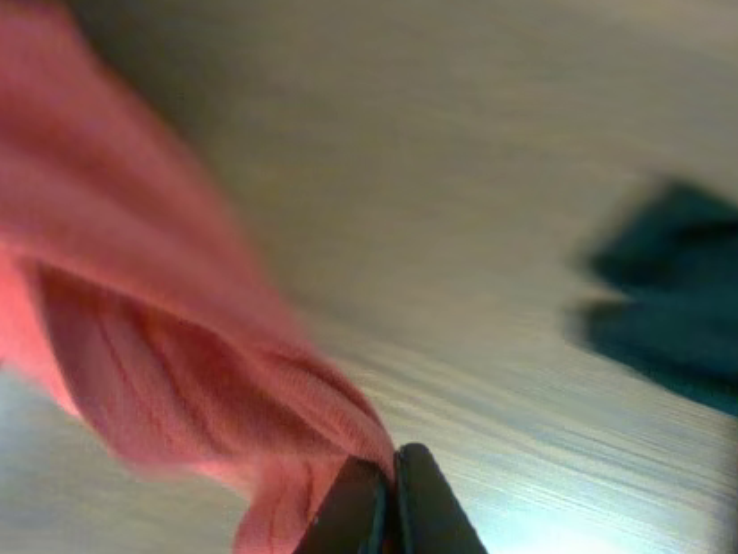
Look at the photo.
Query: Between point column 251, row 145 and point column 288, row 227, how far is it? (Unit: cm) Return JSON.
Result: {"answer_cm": 5.5}
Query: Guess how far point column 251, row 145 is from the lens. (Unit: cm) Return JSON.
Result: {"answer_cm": 35.0}
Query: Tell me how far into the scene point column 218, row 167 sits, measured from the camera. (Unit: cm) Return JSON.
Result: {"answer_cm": 35.0}
